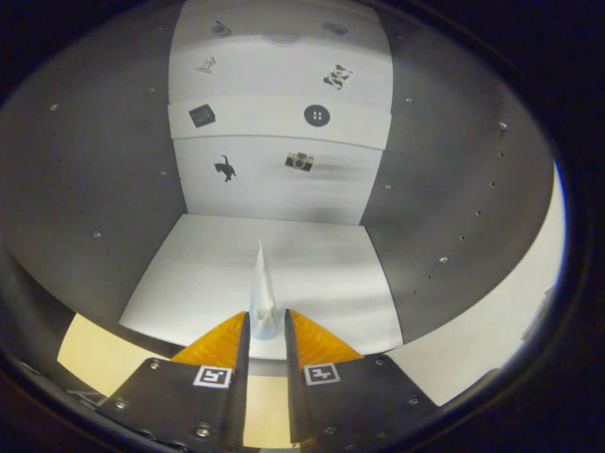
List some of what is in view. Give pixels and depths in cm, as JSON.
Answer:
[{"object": "button", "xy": [317, 115], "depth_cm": 26.4}, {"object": "black cat", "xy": [225, 168], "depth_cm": 31.0}, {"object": "pale floor panel", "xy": [322, 273], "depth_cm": 27.2}]

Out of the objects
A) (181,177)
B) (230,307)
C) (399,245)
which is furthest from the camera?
(181,177)

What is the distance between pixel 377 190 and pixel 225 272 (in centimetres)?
27.7

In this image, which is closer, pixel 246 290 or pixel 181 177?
pixel 246 290

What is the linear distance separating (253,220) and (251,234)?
1.71 inches

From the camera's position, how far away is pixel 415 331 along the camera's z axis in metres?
0.178

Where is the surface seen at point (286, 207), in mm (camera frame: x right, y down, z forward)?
(-28, -40, 368)

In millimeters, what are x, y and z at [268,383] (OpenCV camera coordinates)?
(-45, 318, 259)

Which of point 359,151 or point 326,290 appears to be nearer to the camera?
point 326,290

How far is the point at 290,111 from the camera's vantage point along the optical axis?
258 mm

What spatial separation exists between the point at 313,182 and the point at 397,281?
21.8 centimetres

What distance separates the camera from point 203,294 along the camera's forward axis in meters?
0.214

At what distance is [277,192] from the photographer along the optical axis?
0.347 meters

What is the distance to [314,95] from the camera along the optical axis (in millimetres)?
244

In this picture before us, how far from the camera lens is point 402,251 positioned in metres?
0.247

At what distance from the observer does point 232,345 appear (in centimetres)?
8.9

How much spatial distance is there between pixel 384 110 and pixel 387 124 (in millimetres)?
27

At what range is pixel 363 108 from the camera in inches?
10.08
